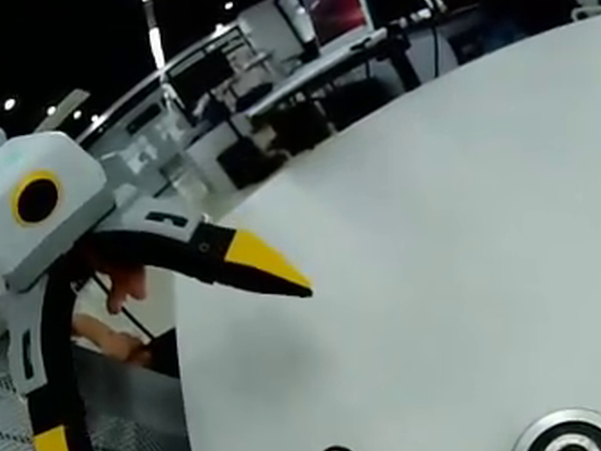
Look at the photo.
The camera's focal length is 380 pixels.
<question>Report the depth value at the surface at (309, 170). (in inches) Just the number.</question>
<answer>19.8</answer>
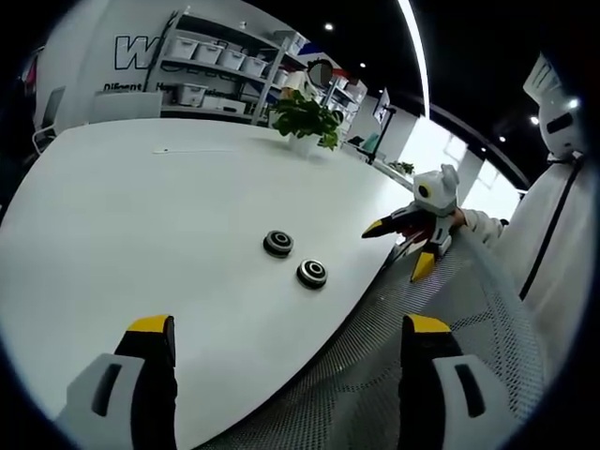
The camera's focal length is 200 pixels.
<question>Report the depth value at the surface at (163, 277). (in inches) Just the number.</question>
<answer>7.3</answer>
